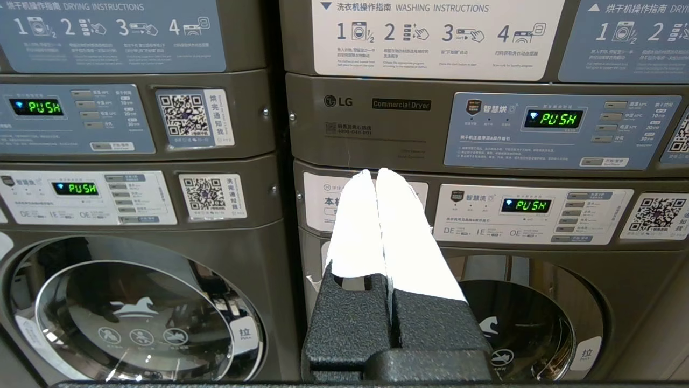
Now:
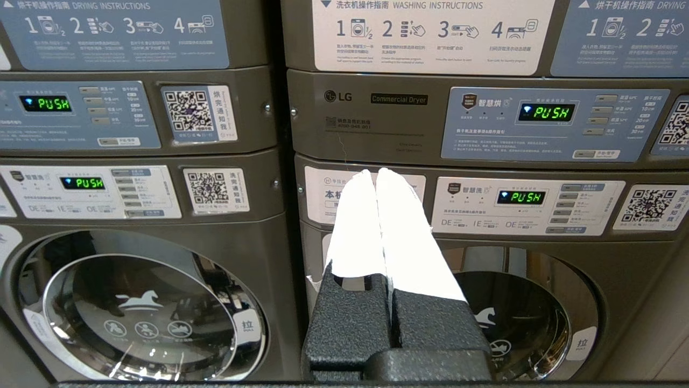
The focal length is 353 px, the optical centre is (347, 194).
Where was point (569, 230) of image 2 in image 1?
[575, 239]
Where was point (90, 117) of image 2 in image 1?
[82, 121]
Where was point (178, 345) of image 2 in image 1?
[174, 353]
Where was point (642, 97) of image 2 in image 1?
[653, 104]
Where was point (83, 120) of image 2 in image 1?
[75, 124]
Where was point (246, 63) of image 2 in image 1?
[243, 66]
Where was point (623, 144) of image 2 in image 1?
[632, 152]
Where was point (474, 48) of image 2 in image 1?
[479, 52]
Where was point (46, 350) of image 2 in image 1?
[39, 357]
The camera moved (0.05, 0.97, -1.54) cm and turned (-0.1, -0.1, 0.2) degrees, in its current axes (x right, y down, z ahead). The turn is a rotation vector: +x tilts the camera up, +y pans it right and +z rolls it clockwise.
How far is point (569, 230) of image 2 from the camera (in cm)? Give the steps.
In image 1: (575, 239)
Lens distortion: small
Corrected for the turn = (575, 239) rotated by (0.1, 0.1, -0.2) degrees = (576, 238)
Parallax in y = 238 − 230 = 8 px, too small to triangulate
Depth by eye ≈ 57.2 cm
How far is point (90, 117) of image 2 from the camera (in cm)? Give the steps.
In image 1: (82, 121)
Lens distortion: small
Corrected for the turn = (82, 121) rotated by (0.1, 0.1, -0.2) degrees = (83, 121)
Parallax in x = 83 − 90 = -7 px, too small to triangulate
Depth by eye ≈ 51.5 cm
